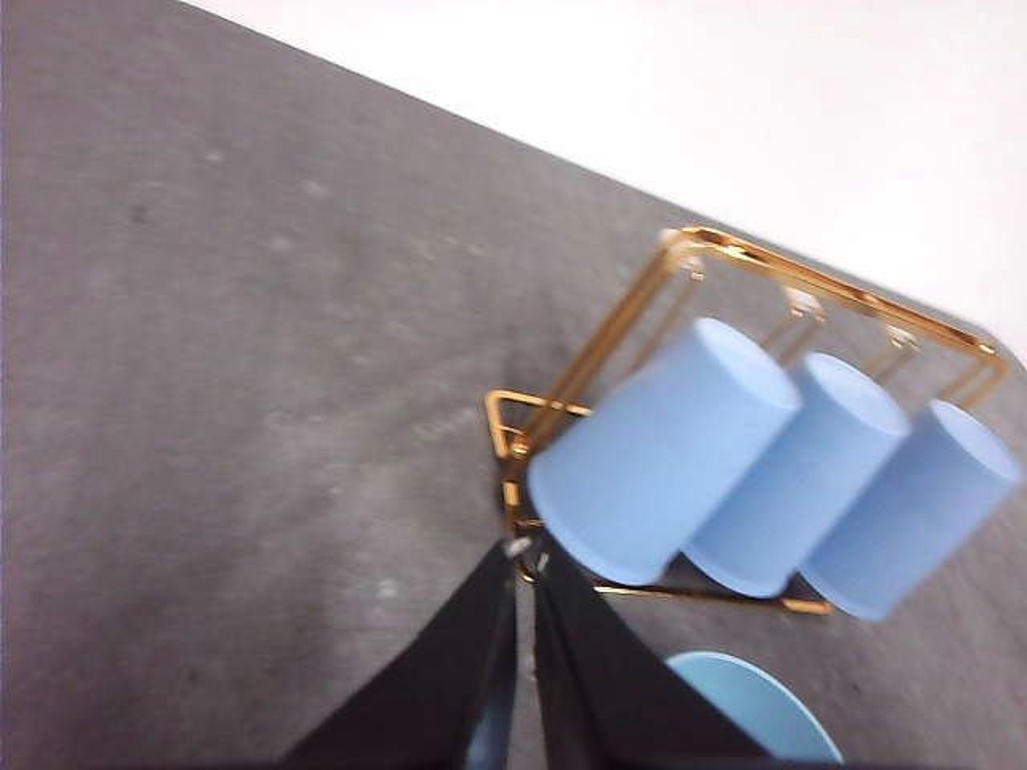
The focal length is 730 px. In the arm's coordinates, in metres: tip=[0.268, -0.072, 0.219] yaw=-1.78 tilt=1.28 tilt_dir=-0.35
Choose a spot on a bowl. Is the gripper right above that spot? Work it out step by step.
Bowl: at (755, 713)
Spot straight below the gripper: below the image
Offset right in the image ≈ 0.185 m
Offset up in the image ≈ 0.085 m
Image right, in the arm's axes = (cos(yaw), sin(yaw)) = (cos(-1.78), sin(-1.78)) = (-0.208, -0.978)
Image up, in the arm's axes = (-sin(yaw), cos(yaw)) = (0.978, -0.208)
Move = offset right * image right + offset up * image up = 0.185 * (-0.208, -0.978) + 0.085 * (0.978, -0.208) = (0.045, -0.199) m
Goal = tip + move = (0.268, -0.072) + (0.045, -0.199) = (0.313, -0.271) m
Length of the move = sqrt(0.045^2 + (-0.199)^2) = 0.204 m
Lined up (within 0.02 m)? 0.204 >= 0.02, so no
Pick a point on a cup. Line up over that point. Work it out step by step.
Cup: at (661, 454)
Spot straight below the gripper: below the image
Offset right in the image ≈ 0.101 m
Offset up in the image ≈ 0.145 m
Image right, in the arm's axes = (cos(yaw), sin(yaw)) = (cos(-1.78), sin(-1.78)) = (-0.208, -0.978)
Image up, in the arm's axes = (-sin(yaw), cos(yaw)) = (0.978, -0.208)
Move = offset right * image right + offset up * image up = 0.101 * (-0.208, -0.978) + 0.145 * (0.978, -0.208) = (0.121, -0.129) m
Goal = tip + move = (0.268, -0.072) + (0.121, -0.129) = (0.389, -0.201) m
Length of the move = sqrt(0.121^2 + (-0.129)^2) = 0.177 m
Lined up to begin with (within 0.02 m)? 0.177 >= 0.02, so no
